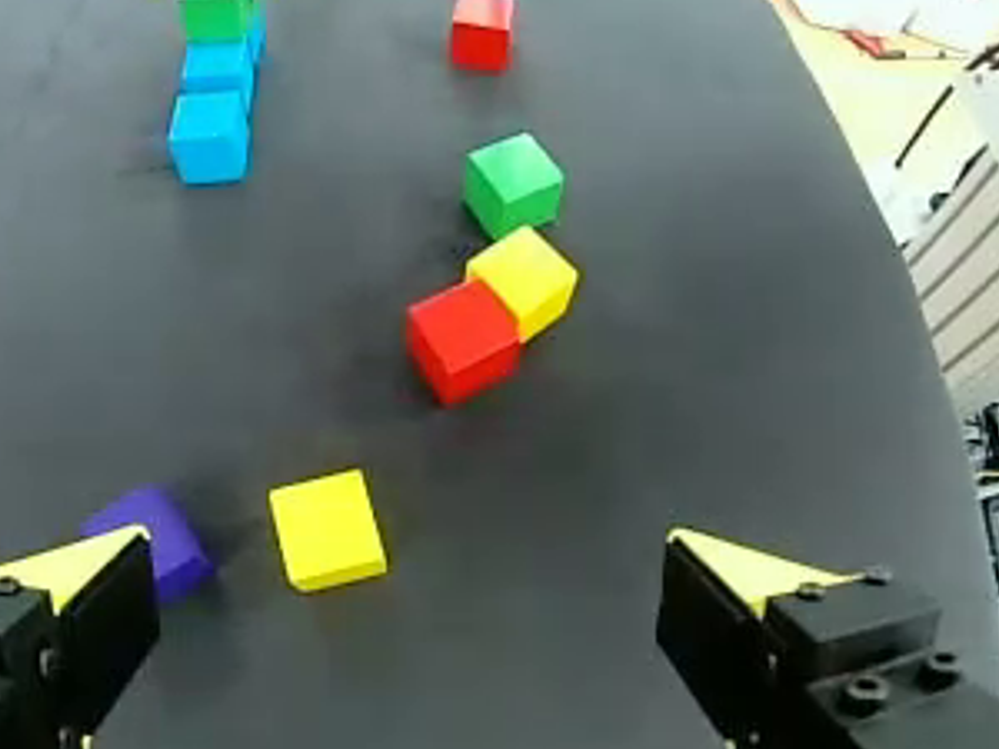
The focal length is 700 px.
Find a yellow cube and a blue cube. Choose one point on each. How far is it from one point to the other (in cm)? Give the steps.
Yellow cube: pixel (324, 517), depth ~ 21.1 cm
Blue cube: pixel (208, 138), depth ~ 29.5 cm
Difference in the image plane ~ 15.0 cm
Depth difference = 29.5 - 21.1 = 8.4 cm
Distance = sqrt(difference in the image plane**2 + depth difference**2) = sqrt(15.0**2 + 8.4**2) = 17.2 cm
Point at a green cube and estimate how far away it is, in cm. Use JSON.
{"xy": [511, 178], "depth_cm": 28.2}
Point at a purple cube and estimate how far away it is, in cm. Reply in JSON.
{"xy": [178, 554], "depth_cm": 20.3}
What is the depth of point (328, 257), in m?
0.30
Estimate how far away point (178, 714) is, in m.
0.20
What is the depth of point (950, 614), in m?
0.20
